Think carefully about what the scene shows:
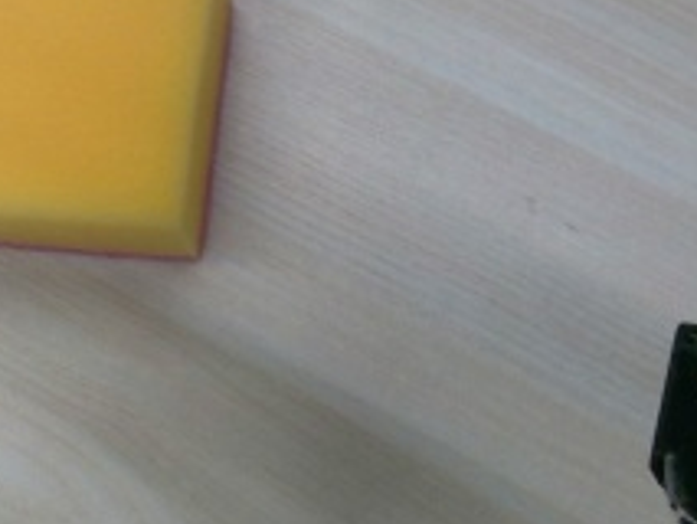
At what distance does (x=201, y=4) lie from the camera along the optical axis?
0.14 m

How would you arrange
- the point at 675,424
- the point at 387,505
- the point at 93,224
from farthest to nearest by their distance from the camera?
1. the point at 387,505
2. the point at 93,224
3. the point at 675,424

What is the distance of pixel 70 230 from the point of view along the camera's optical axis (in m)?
0.14

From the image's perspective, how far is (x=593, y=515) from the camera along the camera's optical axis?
6.22 inches

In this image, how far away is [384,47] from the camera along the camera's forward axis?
178 mm

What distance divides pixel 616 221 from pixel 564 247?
1.4 cm

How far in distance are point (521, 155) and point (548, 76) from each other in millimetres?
21

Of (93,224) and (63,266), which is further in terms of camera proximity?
(63,266)

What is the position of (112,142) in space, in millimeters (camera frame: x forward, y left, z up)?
(133, 45, 23)

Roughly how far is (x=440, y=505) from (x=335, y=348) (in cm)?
4.1

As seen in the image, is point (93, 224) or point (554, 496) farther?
point (554, 496)

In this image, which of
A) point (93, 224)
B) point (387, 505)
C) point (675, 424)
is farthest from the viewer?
point (387, 505)

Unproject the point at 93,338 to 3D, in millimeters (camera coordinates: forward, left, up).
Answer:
(156, 58, -18)

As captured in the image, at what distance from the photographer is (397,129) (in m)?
0.17

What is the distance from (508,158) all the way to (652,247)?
0.124ft

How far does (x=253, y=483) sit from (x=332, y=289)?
0.153ft

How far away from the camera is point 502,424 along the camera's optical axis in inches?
6.32

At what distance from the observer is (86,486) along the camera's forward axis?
14.9 centimetres

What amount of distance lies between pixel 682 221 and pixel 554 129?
35 millimetres

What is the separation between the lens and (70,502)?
0.485 feet

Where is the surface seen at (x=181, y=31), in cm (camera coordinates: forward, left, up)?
(13.9, 3.3, 4.5)

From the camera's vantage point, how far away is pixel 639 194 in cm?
17.5

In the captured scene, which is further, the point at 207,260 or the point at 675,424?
the point at 207,260
